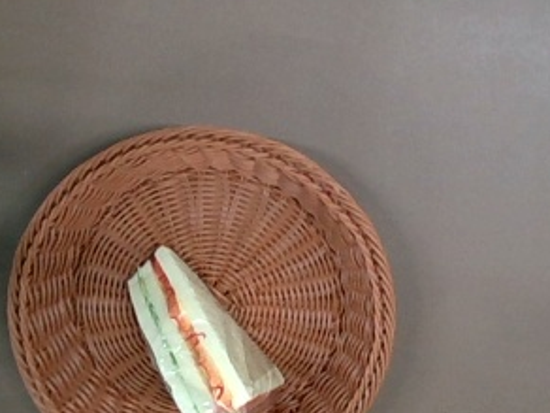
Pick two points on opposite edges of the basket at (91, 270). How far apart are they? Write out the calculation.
Actual size ≈ 29.2 cm
Edges: (8, 312), (394, 312)
Size in pixels = 394 - 8 = 386 px
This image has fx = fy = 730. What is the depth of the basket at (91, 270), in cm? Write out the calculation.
Depth = focal length · actual size / size in pixels = 730 · 29.2 / 386 = 55.2 cm
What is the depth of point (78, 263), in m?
0.58
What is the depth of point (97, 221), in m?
0.58
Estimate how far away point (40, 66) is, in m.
0.57
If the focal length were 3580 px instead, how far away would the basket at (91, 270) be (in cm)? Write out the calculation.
Depth = focal length · actual size / size in pixels = 3580 · 29.2 / 386 = 270.8 cm
